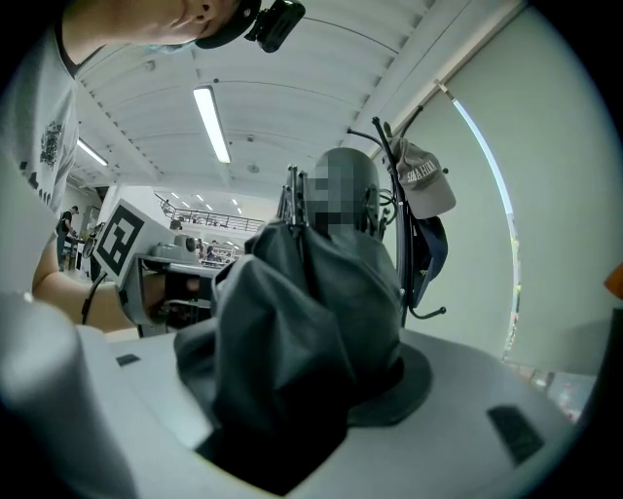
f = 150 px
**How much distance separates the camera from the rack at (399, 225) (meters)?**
0.378 meters

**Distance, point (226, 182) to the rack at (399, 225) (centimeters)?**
327.6 centimeters

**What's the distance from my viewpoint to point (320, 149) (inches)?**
76.3 inches

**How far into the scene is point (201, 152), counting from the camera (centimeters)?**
190.7 centimeters

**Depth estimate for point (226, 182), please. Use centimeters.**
267.3 centimeters

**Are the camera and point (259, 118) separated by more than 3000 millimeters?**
no

